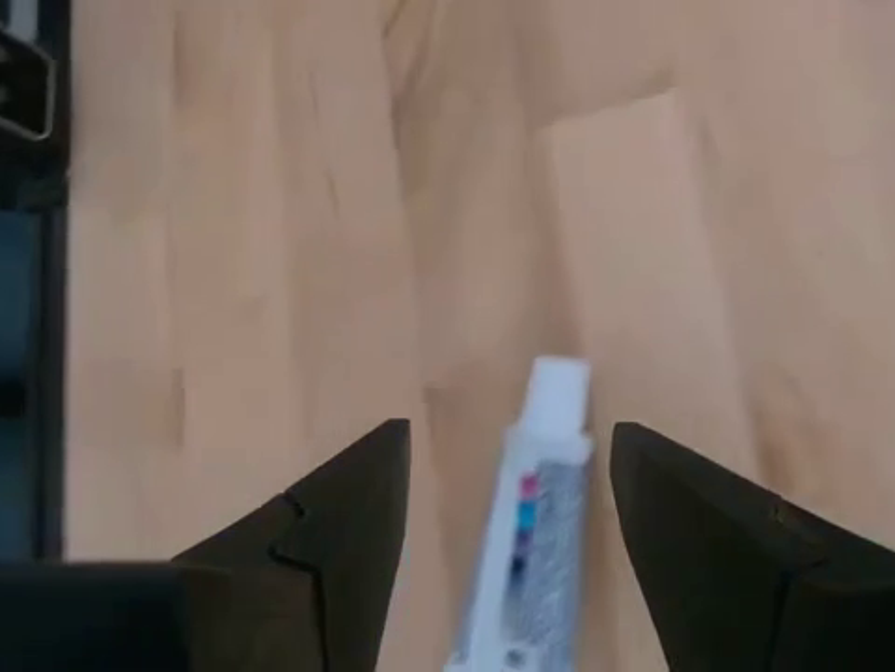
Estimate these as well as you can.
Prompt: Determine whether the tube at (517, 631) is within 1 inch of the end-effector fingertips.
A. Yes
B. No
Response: B.

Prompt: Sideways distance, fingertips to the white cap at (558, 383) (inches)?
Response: Right: 0.6 inches.

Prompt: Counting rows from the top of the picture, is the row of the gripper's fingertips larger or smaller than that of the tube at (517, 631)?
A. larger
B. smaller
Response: B.

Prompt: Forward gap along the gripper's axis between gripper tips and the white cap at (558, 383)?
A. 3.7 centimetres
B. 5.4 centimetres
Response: B.

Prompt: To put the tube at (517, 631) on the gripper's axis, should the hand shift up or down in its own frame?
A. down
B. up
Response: A.

